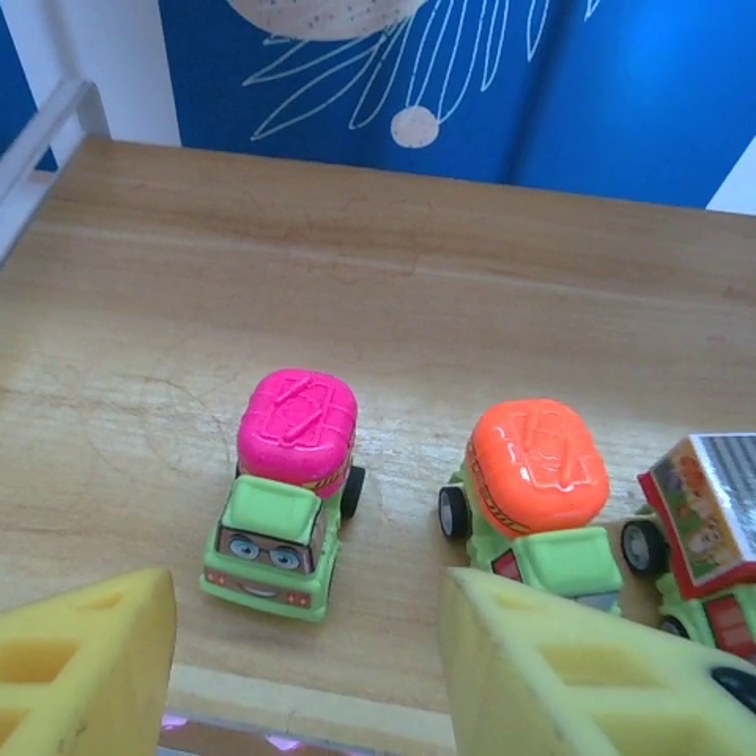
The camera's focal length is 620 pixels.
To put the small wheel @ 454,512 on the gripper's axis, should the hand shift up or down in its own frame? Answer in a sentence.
Move down.

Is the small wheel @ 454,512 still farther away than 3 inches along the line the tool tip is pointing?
no

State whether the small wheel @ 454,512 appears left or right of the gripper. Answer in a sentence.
The small wheel @ 454,512 lies to the gripper's right.

